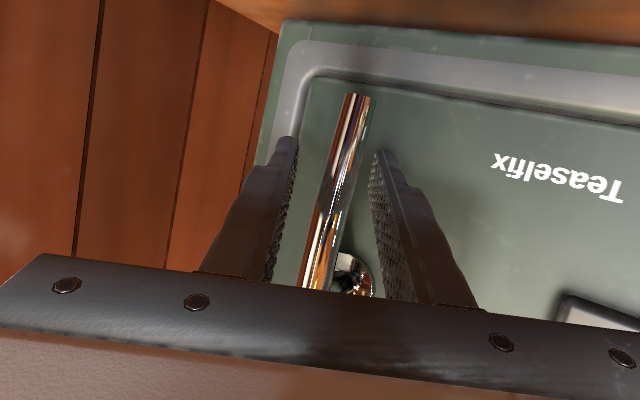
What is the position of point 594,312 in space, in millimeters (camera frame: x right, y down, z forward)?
(116, 48, 162)

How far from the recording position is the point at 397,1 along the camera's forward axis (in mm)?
174

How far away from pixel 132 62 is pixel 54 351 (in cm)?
25.1

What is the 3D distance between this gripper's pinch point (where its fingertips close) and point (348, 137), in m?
0.036

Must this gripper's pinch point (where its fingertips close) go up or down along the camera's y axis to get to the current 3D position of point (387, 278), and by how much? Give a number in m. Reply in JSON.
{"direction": "down", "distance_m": 0.047}

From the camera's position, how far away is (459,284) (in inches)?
4.16

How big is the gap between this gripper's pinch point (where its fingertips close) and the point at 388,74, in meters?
0.058

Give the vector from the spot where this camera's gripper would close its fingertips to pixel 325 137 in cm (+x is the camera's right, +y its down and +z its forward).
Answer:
(-0.4, -1.9, 2.7)

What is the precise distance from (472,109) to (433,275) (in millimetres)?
116

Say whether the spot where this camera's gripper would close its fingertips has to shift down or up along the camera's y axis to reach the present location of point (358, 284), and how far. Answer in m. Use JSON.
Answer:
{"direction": "down", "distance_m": 0.068}

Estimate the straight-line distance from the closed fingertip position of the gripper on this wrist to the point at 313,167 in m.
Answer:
0.035

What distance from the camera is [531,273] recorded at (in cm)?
18.1

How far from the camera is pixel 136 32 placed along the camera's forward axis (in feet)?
0.846

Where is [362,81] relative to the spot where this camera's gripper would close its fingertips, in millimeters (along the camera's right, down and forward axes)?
(18, -51, 21)

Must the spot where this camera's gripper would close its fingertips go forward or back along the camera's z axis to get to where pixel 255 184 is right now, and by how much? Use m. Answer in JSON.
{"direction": "back", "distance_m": 0.064}

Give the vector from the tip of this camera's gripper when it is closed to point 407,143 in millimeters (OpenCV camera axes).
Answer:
(40, -11, 1)

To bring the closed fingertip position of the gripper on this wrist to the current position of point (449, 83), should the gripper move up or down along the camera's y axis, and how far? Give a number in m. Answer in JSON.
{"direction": "up", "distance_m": 0.040}

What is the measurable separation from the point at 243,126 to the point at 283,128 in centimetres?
13.6

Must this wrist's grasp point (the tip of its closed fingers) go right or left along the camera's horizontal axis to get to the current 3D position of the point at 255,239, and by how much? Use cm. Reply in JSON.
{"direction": "left", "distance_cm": 2.6}

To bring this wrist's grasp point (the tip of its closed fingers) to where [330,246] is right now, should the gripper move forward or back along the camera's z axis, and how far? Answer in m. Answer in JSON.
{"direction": "back", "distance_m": 0.026}
